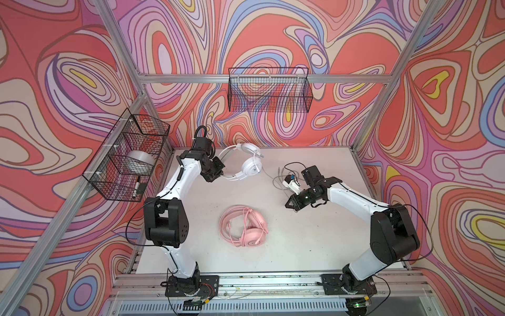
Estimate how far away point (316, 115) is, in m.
1.129
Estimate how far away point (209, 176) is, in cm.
81.8
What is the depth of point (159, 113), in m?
1.072
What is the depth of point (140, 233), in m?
0.927
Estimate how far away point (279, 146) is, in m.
1.287
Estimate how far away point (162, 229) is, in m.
0.488
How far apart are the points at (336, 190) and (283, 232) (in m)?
0.383
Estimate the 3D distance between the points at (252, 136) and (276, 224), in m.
0.568
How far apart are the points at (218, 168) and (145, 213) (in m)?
0.370
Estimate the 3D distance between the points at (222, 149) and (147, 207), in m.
0.504
